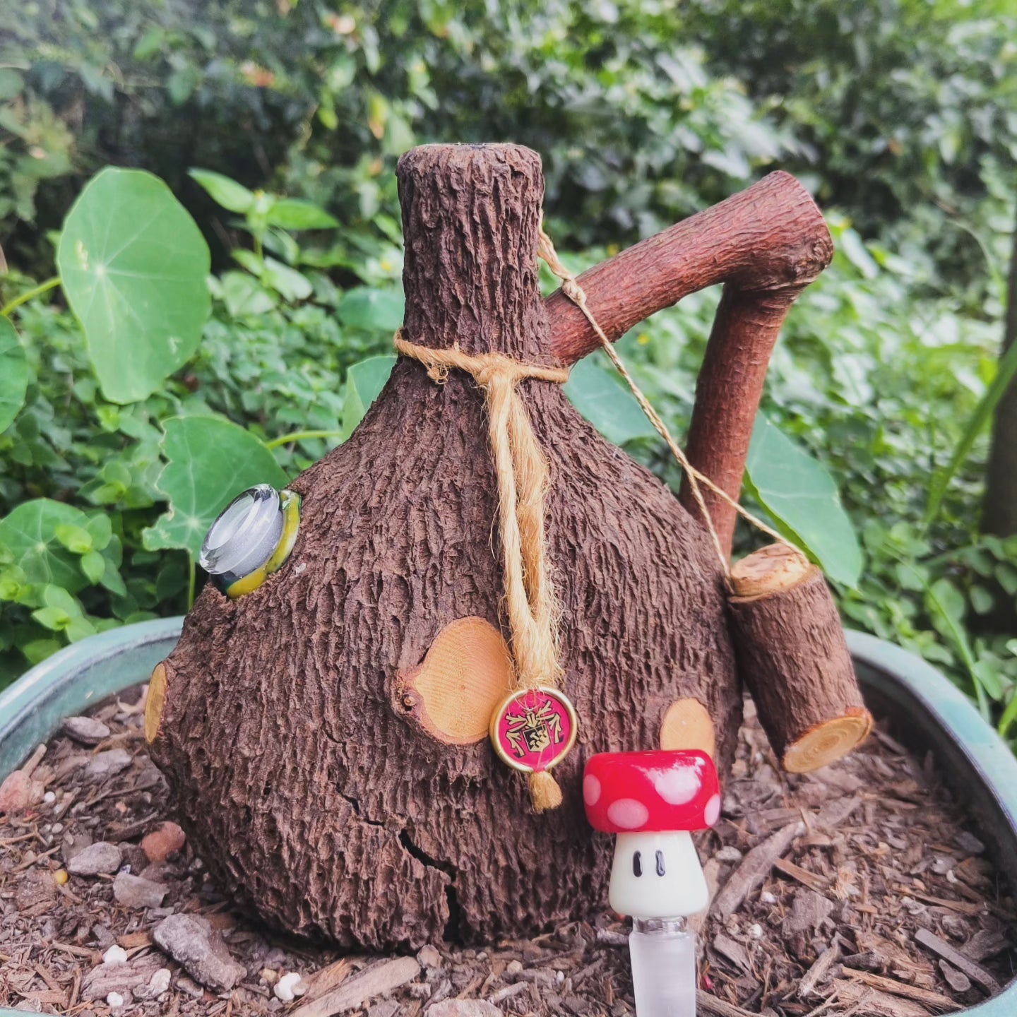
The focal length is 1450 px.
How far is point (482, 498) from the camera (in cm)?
35.6
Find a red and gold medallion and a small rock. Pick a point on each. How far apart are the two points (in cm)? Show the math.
Red and gold medallion: at (534, 728), depth: about 34.7 cm
Small rock: at (198, 950), depth: about 36.2 cm
Difference in the image plane: about 10.1 cm
Depth difference = 36.2 - 34.7 = 1.5 cm
Total distance = sqrt(difference in the image plane^2 + depth difference^2) = sqrt(10.1^2 + 1.5^2) = 10.2 cm
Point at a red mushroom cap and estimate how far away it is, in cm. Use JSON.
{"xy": [651, 792], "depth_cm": 33.9}
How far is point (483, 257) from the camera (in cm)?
35.3
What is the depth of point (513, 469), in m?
0.352
